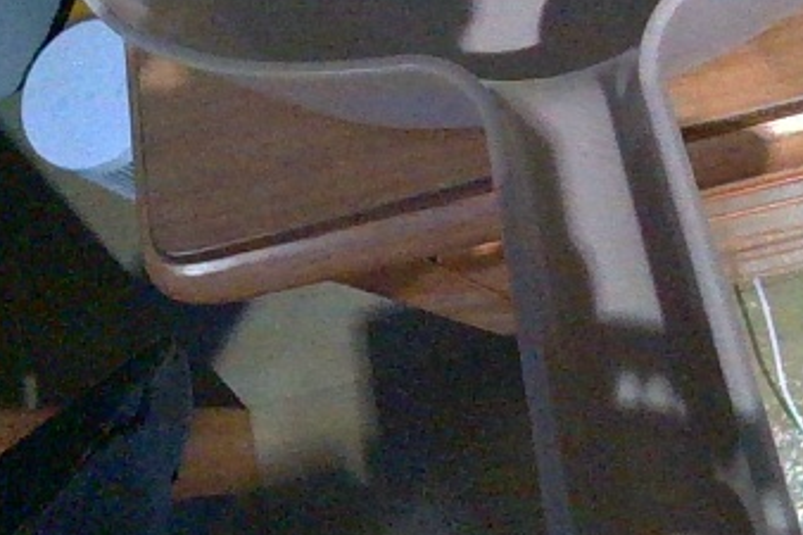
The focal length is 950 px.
To be in line with the handle at (654, 441), the fingertips should slide 1.6 cm to the right.
The forward offset of the handle at (654, 441) from the gripper's fingertips along the gripper's pointing direction is 2.0 cm.
For pointing at the handle at (654, 441), the required shift in the wrist image is down.
